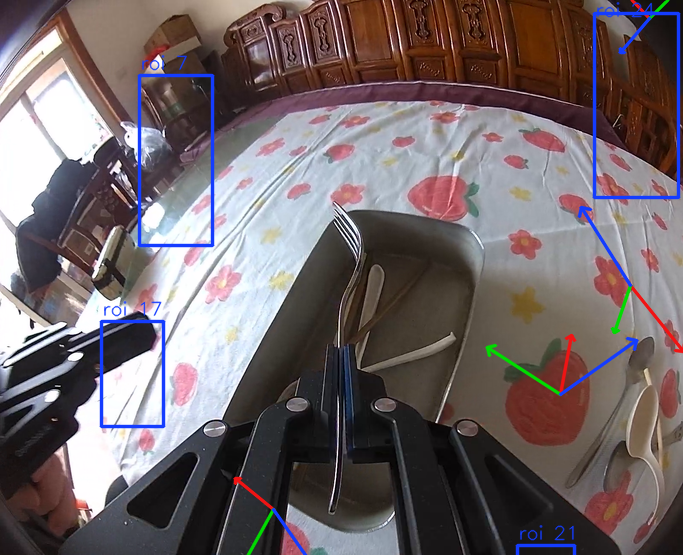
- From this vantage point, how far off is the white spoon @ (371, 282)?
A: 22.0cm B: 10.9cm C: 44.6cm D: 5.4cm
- A
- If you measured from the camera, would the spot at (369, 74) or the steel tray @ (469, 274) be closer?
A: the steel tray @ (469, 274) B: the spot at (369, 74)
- A
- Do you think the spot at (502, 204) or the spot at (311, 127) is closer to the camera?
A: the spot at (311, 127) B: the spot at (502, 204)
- B
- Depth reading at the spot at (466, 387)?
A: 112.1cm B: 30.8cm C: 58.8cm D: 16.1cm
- D
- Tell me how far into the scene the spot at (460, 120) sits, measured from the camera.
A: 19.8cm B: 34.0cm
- B
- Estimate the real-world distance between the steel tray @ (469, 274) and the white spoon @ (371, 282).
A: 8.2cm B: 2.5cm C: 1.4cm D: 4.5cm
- A
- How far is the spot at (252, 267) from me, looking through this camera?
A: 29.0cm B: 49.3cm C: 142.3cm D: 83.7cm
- A
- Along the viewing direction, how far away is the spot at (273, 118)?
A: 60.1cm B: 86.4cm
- A
